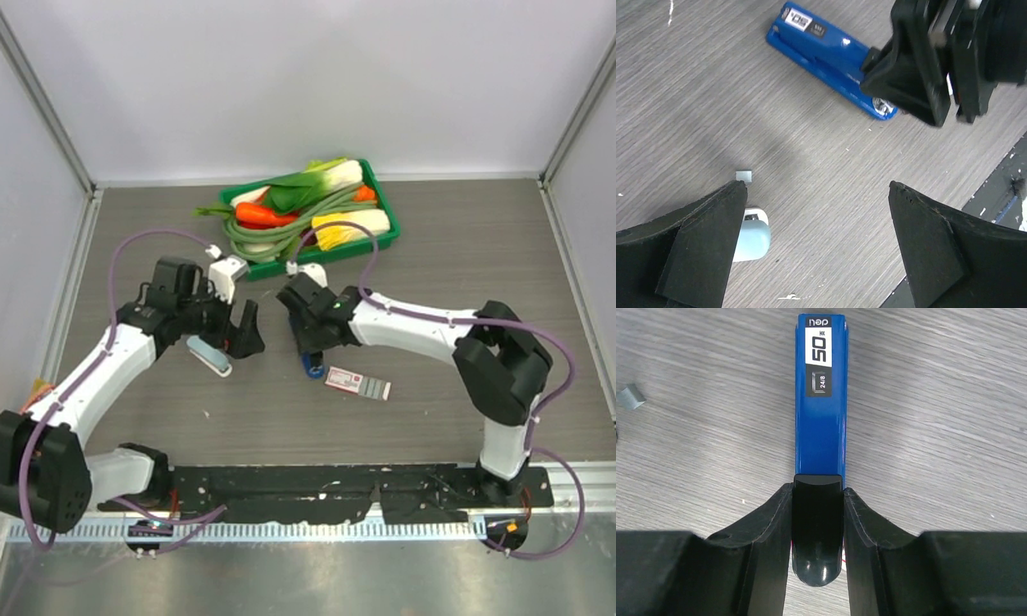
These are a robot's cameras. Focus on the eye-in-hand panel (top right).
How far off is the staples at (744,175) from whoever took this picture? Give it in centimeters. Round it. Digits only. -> 24
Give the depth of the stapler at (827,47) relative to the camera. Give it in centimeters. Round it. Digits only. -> 21
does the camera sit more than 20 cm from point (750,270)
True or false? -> True
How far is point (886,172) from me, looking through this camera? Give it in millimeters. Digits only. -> 291
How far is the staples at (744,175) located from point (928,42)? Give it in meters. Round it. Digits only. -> 0.19
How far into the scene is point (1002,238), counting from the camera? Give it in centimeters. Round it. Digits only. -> 6
